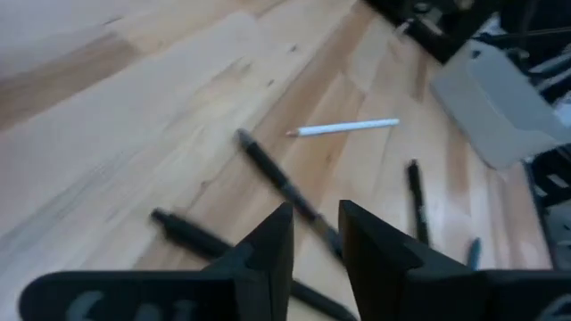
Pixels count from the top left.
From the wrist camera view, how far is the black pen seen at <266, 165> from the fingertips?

roughly 4.3 inches

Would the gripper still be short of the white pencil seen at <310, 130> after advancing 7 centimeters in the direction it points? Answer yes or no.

yes

